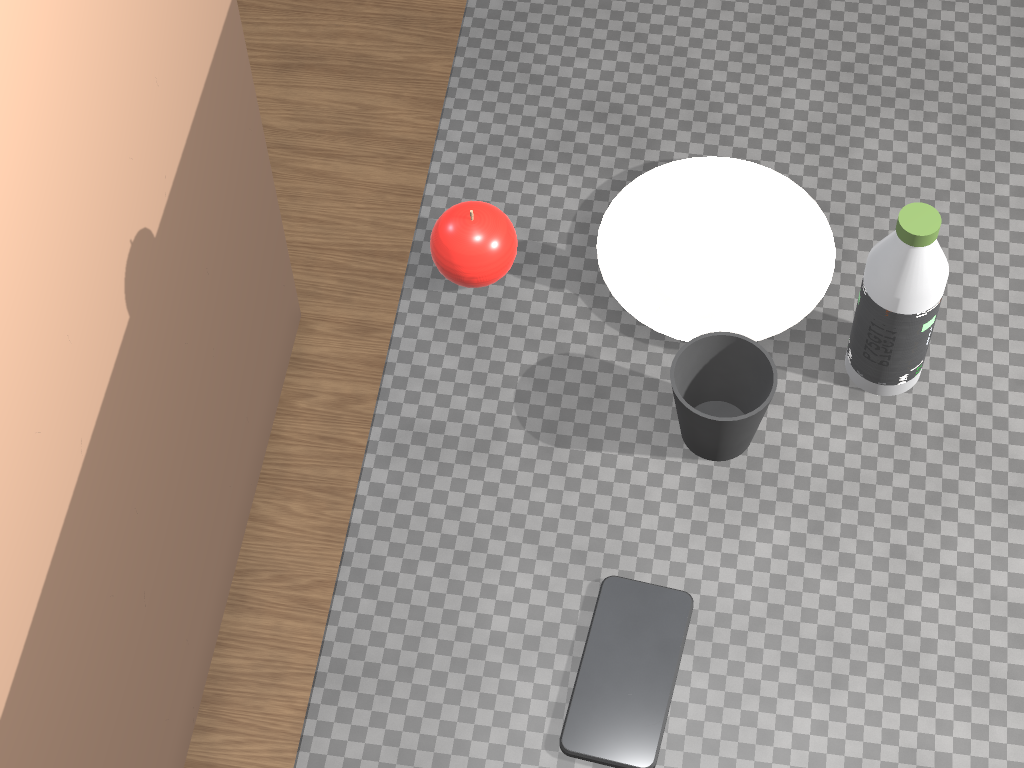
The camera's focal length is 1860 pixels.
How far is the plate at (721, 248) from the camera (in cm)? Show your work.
True size ≈ 19.2 cm
Endpoints: (597, 250), (834, 247)
Size in pixels = √((834 - 597)² + (250 - 247)²) = 237 px
Depth = focal length × true size / size in pixels = 1860 × 19.2 / 237 = 150.7 cm
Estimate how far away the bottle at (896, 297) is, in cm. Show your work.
True size ≈ 5.8 cm
Endpoints: (861, 288), (938, 309)
Size in pixels = √((938 - 861)² + (309 - 288)²) = 80 px
Depth = focal length × true size / size in pixels = 1860 × 5.8 / 80 = 134.8 cm
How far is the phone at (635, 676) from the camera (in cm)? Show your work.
True size ≈ 6.7 cm
Endpoints: (580, 663), (674, 685)
Size in pixels = √((674 - 580)² + (685 - 663)²) = 97 px
Depth = focal length × true size / size in pixels = 1860 × 6.7 / 97 = 128.5 cm
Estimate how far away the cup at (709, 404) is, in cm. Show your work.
True size ≈ 9.4 cm
Endpoints: (688, 447), (744, 336)
Size in pixels = √((744 - 688)² + (447 - 336)²) = 124 px
Depth = focal length × true size / size in pixels = 1860 × 9.4 / 124 = 141.0 cm
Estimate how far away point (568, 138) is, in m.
1.60
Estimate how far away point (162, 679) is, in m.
1.95
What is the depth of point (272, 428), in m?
2.32
